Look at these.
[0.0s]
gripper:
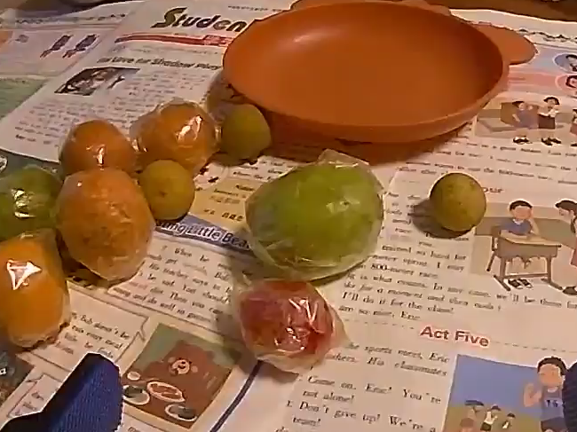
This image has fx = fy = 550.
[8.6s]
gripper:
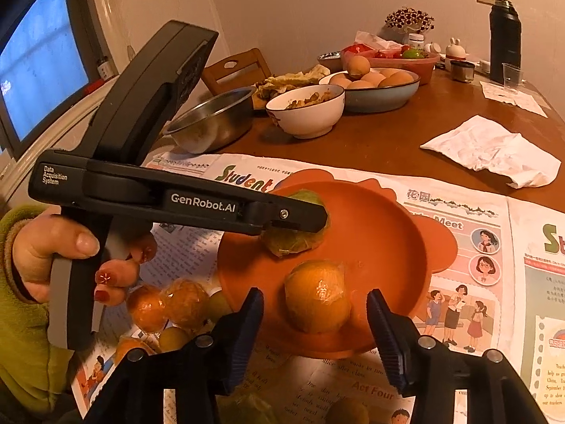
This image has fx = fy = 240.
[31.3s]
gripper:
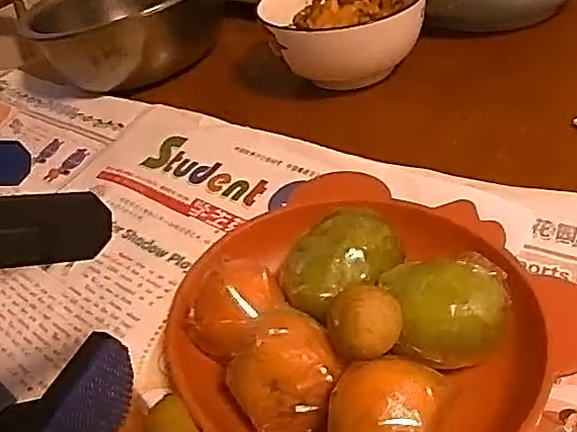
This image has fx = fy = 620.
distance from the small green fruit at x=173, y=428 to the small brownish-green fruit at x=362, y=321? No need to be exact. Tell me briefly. Looks like 8 cm.
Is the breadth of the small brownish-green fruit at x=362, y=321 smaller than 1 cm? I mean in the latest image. No.
